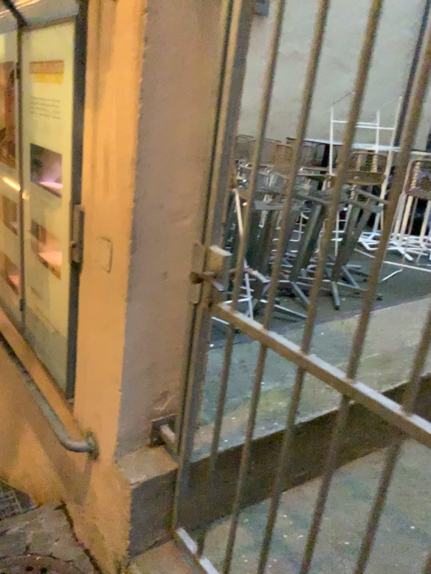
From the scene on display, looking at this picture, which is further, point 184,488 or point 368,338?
point 368,338

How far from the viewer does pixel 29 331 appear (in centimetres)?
216

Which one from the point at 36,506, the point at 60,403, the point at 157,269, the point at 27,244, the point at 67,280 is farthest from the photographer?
the point at 36,506

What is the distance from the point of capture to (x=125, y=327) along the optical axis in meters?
1.40

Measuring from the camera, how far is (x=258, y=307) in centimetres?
281

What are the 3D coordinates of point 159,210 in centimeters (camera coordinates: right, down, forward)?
(-16, -20, 135)

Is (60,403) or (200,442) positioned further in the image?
(60,403)

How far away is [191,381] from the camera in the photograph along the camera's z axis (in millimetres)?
1391

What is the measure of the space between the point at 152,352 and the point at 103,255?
34cm

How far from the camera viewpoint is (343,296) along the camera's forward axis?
11.1 feet

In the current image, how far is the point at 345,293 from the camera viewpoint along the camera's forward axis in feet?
11.2

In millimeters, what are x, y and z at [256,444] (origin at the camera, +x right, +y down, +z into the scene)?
(155, 614, 1789)

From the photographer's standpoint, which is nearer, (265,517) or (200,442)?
(200,442)

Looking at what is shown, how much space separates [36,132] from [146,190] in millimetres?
715

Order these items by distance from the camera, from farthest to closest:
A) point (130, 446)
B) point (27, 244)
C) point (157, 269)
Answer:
point (27, 244) > point (130, 446) > point (157, 269)

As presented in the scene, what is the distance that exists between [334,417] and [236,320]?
3.16 feet

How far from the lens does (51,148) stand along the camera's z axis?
5.50ft

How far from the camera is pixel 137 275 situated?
1.39 meters

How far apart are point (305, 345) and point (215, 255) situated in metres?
0.59

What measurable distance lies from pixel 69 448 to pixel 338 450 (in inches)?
44.7

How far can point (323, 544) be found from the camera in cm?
168

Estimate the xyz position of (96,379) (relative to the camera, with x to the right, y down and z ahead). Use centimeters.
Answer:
(-39, 32, 157)

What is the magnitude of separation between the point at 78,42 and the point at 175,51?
389mm
